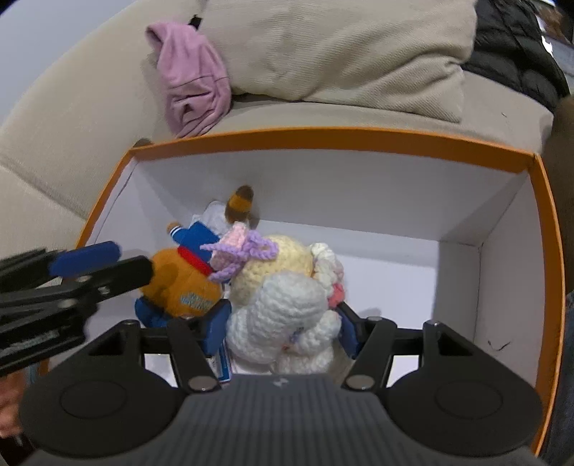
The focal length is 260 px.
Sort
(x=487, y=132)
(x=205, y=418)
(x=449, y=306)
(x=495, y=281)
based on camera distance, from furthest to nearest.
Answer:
1. (x=487, y=132)
2. (x=449, y=306)
3. (x=495, y=281)
4. (x=205, y=418)

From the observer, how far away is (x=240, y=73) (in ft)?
1.047

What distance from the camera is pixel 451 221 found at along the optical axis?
16.3 cm

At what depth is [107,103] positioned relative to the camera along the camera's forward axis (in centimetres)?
30.8

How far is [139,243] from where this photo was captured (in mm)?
219

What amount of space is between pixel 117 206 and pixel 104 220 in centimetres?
1.7

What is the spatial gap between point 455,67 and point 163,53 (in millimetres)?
387

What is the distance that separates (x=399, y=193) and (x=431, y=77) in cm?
19.0

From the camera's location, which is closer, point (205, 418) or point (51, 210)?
point (205, 418)

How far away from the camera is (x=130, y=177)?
200 millimetres

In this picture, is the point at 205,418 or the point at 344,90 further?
the point at 344,90

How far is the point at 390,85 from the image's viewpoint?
24.9 cm

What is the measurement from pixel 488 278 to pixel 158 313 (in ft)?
0.827

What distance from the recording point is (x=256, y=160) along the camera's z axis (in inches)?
6.65

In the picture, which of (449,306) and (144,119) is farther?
(144,119)

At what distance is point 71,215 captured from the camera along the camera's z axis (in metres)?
0.286

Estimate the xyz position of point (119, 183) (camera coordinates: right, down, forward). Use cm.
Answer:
(-13.5, -4.8, 19.1)

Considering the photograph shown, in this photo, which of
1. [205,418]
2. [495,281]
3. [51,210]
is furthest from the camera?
[51,210]

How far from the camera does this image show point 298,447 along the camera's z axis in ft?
0.127

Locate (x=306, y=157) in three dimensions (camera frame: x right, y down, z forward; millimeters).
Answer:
(14, -49, 154)

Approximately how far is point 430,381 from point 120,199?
9.21 inches

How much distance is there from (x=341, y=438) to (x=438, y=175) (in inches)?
5.52

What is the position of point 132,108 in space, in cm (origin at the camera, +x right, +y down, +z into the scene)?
(-23.6, -20.9, 33.8)
